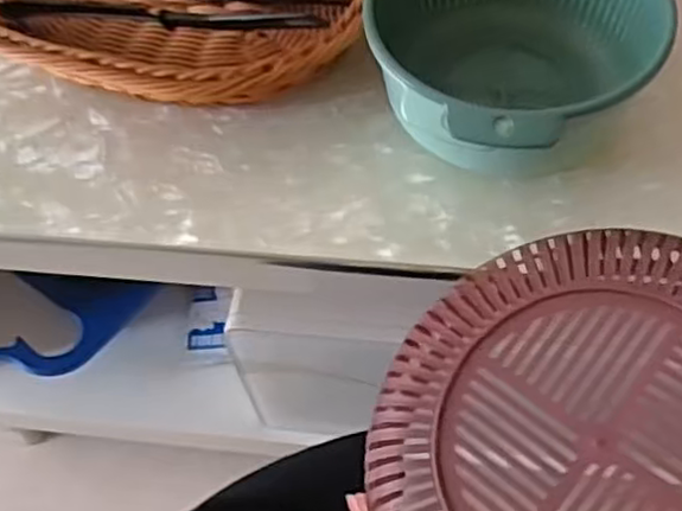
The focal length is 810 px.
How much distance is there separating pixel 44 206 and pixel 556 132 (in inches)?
11.39

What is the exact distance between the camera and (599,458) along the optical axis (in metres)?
0.277

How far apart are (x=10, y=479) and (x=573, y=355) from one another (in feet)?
2.366

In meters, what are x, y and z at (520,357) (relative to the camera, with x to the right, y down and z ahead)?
(0.068, 0.038, 0.302)

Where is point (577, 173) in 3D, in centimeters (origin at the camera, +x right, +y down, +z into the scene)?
(13.6, -4.7, 45.8)

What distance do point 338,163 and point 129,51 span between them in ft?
0.513

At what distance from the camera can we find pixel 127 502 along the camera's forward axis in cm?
87.4

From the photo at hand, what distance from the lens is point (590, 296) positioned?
304 mm

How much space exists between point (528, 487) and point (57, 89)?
39.1cm

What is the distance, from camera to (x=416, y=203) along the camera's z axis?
45.7 cm

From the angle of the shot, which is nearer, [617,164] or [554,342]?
[554,342]

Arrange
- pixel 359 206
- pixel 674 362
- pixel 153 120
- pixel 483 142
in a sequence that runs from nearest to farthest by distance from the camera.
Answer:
pixel 674 362, pixel 483 142, pixel 359 206, pixel 153 120

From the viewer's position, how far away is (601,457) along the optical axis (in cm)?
27.7

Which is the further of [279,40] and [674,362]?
[279,40]

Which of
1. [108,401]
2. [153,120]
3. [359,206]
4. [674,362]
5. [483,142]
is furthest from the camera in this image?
[108,401]

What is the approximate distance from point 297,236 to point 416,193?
73 millimetres

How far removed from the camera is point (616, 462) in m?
0.275

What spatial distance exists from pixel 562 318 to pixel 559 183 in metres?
0.171

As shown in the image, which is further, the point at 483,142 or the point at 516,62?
the point at 516,62

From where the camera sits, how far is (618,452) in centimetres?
27.6

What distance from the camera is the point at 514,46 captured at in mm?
501

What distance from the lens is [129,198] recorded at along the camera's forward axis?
47.3cm

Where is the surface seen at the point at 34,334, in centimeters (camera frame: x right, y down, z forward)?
(-31.1, 8.0, 84.2)
